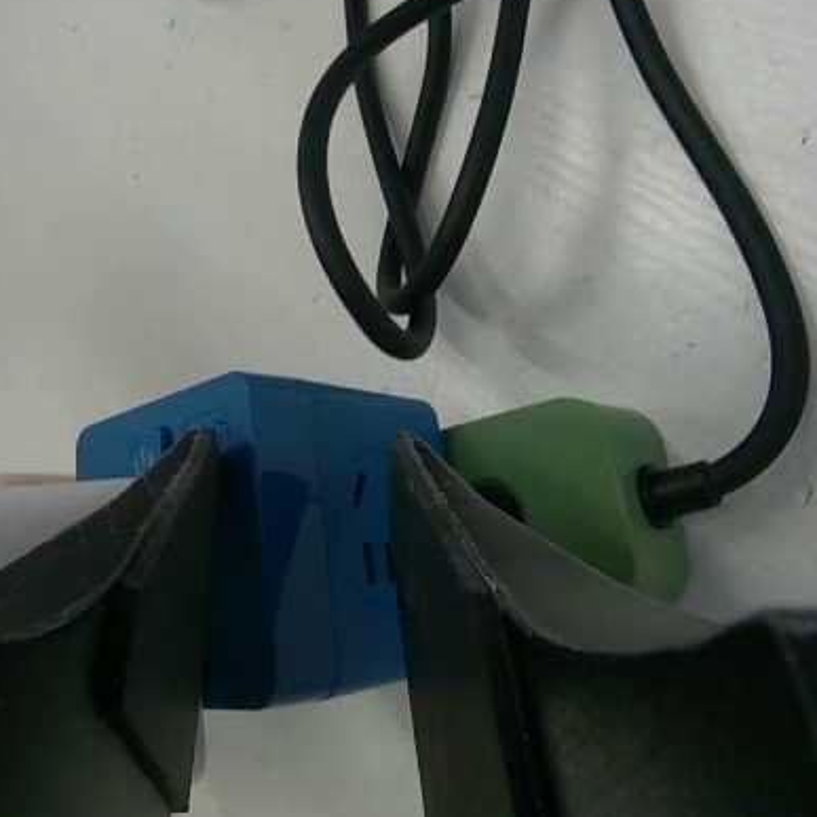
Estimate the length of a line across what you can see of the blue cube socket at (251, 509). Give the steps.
Physical span ~ 5.7 cm
Opposite edges: (228, 708), (267, 377)
Span in the image = sqrt((267 - 228)**2 + (708 - 377)**2) = 333 px
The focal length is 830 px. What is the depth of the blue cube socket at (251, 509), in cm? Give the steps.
Distance from the camera = focal length * physical span / span in the image = 830 * 5.7 / 333 = 14.2 cm
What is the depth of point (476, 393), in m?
0.221
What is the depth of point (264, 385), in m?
0.153
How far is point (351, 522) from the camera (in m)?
0.157
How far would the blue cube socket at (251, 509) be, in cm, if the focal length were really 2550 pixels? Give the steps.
Distance from the camera = focal length * physical span / span in the image = 2550 * 5.7 / 333 = 43.6 cm
